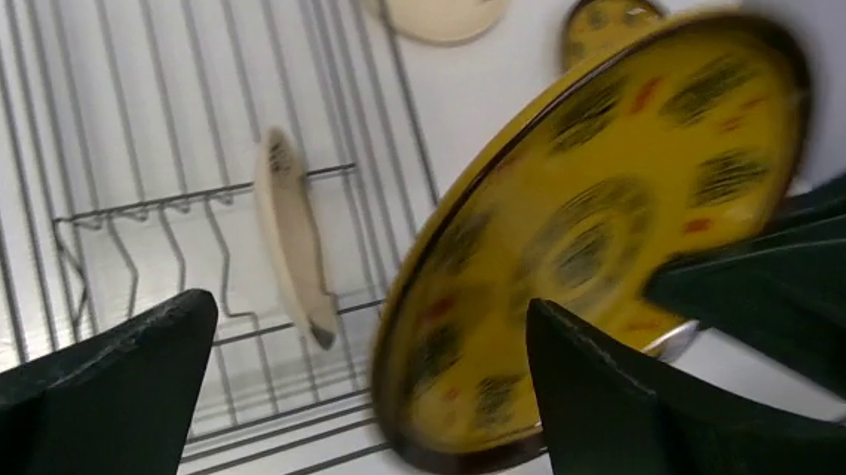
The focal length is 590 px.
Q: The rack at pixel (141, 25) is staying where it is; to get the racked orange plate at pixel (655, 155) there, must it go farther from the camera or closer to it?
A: Farther
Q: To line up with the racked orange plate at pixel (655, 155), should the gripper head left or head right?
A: Right
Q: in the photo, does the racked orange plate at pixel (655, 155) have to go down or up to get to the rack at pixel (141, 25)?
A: Up
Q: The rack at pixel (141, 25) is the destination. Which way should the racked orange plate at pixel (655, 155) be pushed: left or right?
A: Left
